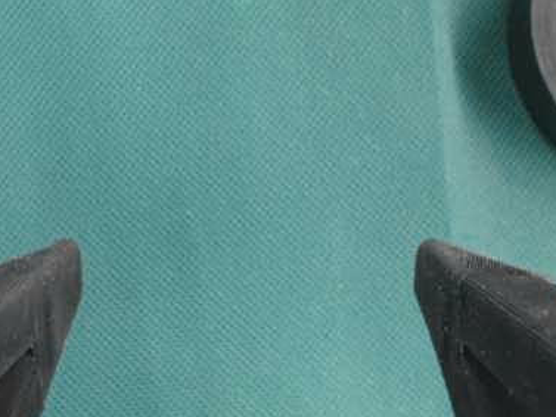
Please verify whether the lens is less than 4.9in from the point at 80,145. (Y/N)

N

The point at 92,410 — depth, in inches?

8.3in

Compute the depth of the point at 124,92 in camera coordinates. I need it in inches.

8.5in

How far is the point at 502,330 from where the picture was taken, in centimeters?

11.8cm

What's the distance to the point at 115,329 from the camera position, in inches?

8.4in

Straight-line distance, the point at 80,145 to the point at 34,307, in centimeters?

7.8cm

